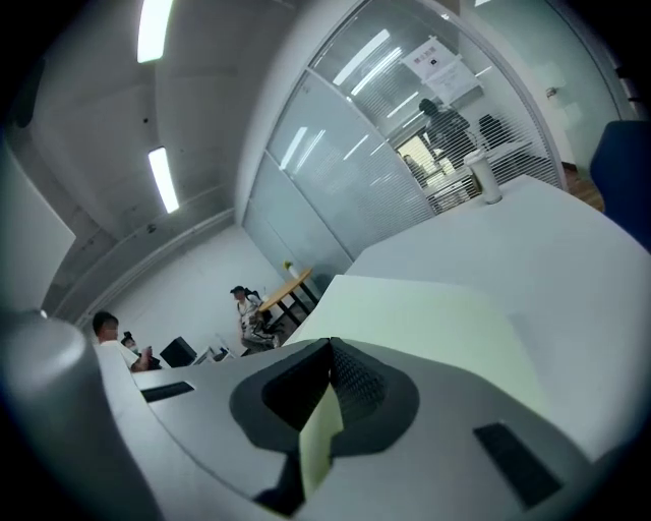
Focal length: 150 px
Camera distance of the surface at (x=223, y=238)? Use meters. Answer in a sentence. The picture puts the surface at (x=223, y=238) at a depth of 3.02 m.
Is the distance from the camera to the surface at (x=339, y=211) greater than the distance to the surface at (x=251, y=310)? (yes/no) No.
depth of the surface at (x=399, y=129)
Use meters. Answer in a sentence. From the lens, the surface at (x=399, y=129) is about 0.89 m away.
